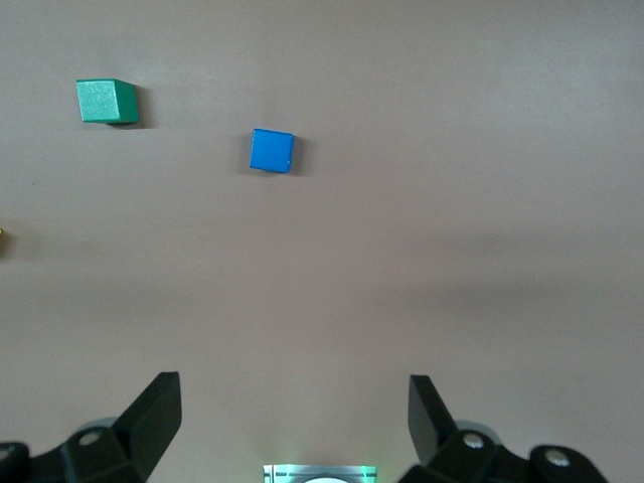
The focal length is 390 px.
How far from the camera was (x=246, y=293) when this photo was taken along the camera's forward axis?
0.593m

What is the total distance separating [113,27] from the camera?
50.4cm

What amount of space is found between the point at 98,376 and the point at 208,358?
18.8 cm

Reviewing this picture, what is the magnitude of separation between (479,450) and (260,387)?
582 mm

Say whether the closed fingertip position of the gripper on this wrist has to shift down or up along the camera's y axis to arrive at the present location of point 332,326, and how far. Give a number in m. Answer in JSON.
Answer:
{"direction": "down", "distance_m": 0.070}

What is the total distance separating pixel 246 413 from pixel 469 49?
0.642m

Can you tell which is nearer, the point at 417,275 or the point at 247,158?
the point at 247,158

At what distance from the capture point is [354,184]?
553 mm

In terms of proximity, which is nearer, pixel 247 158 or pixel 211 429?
pixel 247 158

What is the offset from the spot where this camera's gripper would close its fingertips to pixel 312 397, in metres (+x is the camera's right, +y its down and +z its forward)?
(-0.009, 0.194, 0.474)

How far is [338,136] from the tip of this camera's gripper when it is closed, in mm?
428

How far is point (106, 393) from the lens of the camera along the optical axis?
25.09 inches

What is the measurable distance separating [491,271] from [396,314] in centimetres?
15.6

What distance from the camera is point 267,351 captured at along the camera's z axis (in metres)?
0.618

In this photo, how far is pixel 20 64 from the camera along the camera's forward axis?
0.516 meters

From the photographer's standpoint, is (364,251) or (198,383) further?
(198,383)

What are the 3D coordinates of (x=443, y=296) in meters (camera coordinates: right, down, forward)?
(0.181, 0.081, 0.594)

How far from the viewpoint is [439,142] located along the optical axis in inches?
21.21

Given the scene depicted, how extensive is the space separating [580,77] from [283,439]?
70.6cm

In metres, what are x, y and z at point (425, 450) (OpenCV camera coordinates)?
(0.033, 0.068, 0.127)

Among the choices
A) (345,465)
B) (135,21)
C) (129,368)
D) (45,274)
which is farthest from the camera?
(345,465)

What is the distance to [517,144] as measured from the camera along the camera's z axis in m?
0.539

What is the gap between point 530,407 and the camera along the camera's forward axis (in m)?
0.641

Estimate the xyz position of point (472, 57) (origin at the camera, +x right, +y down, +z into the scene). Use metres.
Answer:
(0.196, -0.246, 0.512)

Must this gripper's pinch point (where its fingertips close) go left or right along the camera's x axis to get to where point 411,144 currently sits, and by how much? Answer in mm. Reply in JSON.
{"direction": "right", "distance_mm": 131}

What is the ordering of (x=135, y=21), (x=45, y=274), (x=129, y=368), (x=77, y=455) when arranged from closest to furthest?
(x=77, y=455) < (x=135, y=21) < (x=45, y=274) < (x=129, y=368)

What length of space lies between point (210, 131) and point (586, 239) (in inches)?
22.27
